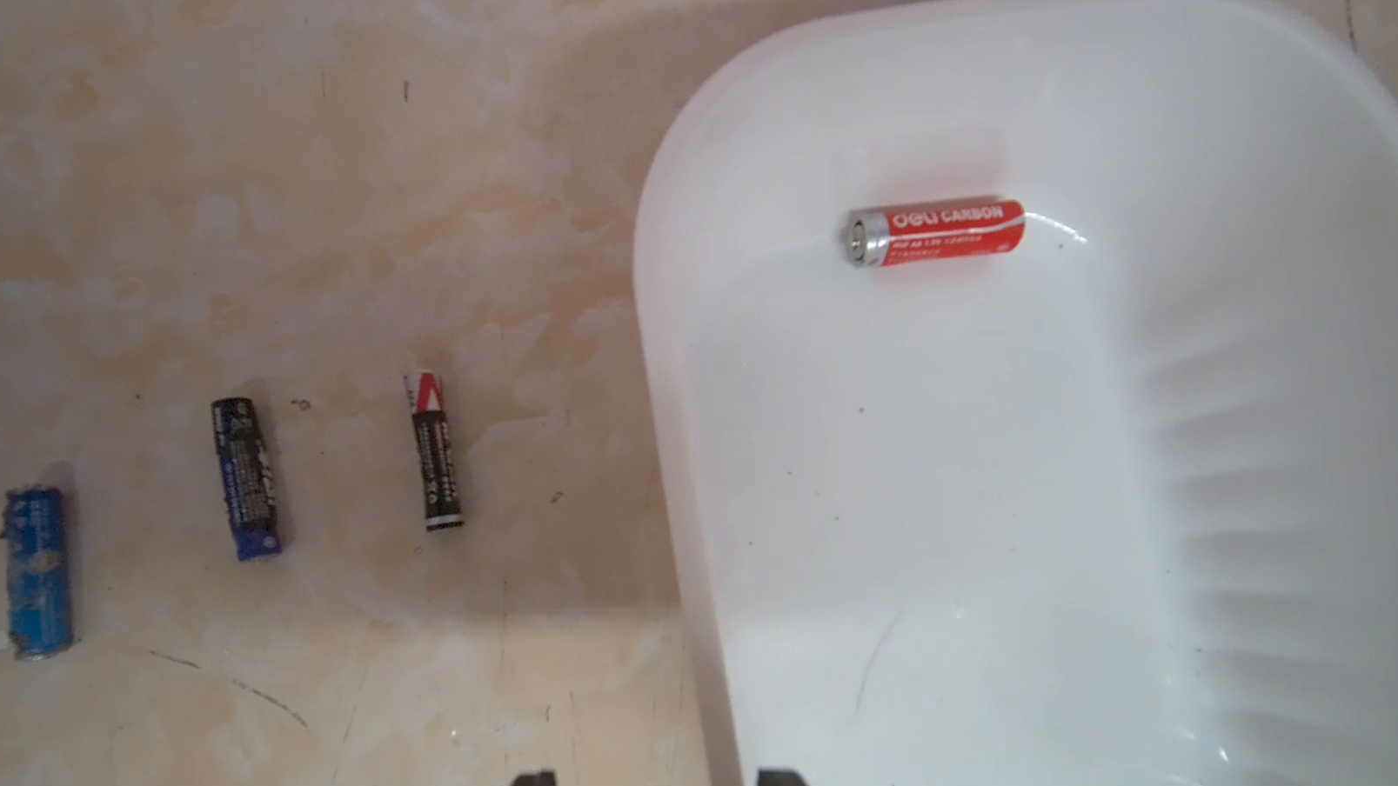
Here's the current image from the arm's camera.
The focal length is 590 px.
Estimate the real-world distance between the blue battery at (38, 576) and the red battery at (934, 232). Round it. 26 cm
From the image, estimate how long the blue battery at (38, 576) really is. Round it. 4 cm
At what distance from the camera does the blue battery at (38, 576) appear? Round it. 16 cm
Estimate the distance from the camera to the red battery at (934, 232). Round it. 17 cm
